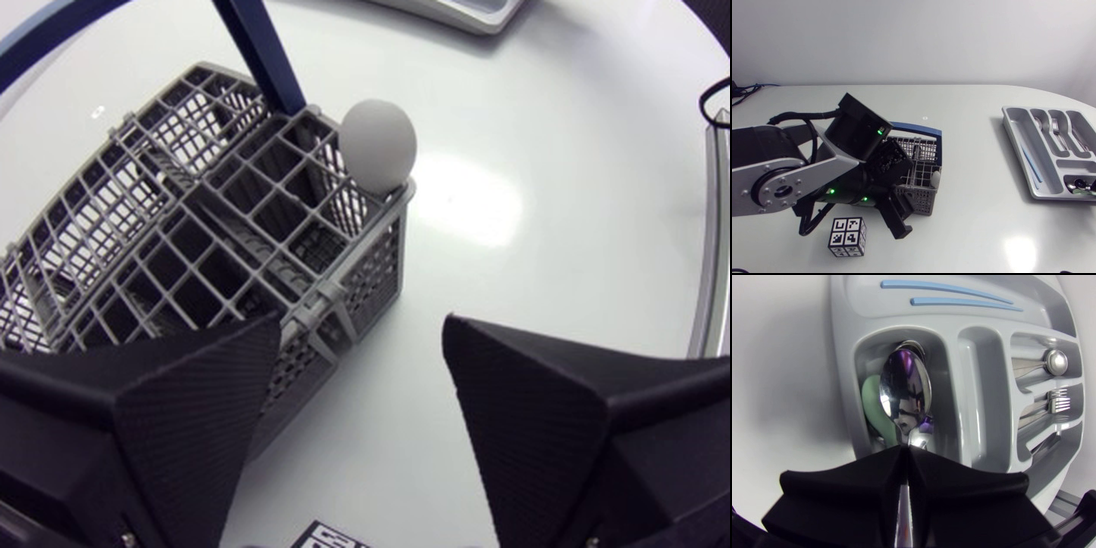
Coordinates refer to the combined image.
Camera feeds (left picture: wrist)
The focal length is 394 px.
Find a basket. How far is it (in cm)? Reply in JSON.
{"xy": [169, 237], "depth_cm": 14.8}
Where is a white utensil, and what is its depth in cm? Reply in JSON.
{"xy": [377, 138], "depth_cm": 12.8}
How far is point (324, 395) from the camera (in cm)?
22.3
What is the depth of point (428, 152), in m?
0.300
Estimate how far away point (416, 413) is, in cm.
21.3
